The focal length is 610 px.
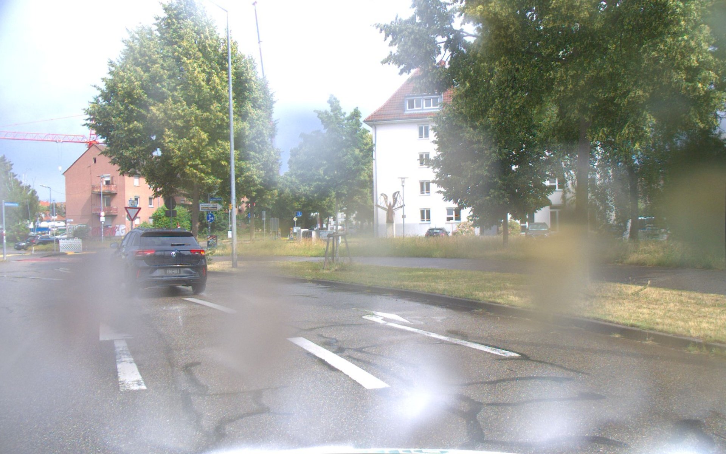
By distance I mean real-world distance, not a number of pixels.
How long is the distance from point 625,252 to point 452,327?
487 inches

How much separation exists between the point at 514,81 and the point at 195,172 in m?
13.9

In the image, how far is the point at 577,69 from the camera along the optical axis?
10690 mm

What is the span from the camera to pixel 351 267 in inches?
812

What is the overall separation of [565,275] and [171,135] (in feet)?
56.0

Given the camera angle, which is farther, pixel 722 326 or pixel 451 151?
pixel 451 151

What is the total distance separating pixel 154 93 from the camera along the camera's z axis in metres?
25.5

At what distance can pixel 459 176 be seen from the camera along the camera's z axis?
83.2 ft

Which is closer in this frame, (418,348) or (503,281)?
(418,348)

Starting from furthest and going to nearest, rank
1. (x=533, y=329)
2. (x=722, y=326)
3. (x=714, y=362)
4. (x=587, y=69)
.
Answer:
(x=587, y=69) > (x=533, y=329) > (x=722, y=326) > (x=714, y=362)

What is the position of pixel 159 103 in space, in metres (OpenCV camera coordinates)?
(-9.23, -5.05, 26.93)

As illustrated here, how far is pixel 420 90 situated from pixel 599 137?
486 cm

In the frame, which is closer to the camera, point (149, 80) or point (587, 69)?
point (587, 69)

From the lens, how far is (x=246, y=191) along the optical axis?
26353 mm

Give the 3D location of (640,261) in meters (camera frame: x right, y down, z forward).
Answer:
(8.44, 1.12, 18.95)

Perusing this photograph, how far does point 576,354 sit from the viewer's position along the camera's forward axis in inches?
284

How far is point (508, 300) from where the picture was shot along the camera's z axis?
37.5 ft

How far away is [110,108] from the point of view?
26.4 m

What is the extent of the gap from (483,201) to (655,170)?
8.88 metres

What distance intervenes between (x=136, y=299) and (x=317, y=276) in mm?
5917

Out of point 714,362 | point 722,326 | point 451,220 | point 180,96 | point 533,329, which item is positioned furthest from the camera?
point 451,220

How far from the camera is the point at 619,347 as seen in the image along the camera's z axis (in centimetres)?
760

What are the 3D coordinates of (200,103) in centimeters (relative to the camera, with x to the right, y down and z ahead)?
(-694, -474, 2526)
